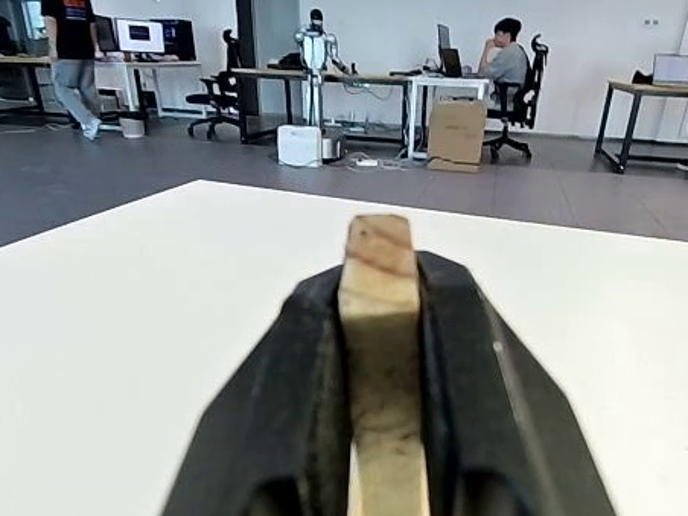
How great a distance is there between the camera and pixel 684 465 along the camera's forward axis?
0.204m

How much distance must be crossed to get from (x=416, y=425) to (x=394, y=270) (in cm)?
2.7

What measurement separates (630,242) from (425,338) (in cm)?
45.6

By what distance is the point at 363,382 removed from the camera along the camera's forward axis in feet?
0.249

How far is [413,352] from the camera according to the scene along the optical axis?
7.3 centimetres

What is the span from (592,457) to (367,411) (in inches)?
1.38

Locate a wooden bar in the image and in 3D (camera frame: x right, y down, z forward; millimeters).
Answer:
[382,475], at (7, 40, 85)

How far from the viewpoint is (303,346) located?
6.7 centimetres

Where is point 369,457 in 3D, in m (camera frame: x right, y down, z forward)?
(0.005, 0.036, 0.083)

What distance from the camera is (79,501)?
189 mm

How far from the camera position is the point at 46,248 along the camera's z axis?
40.5 centimetres

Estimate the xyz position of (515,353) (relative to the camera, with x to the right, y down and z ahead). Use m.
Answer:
(0.024, 0.013, 0.063)

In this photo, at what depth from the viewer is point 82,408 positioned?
0.235 m

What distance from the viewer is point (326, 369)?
6.5cm
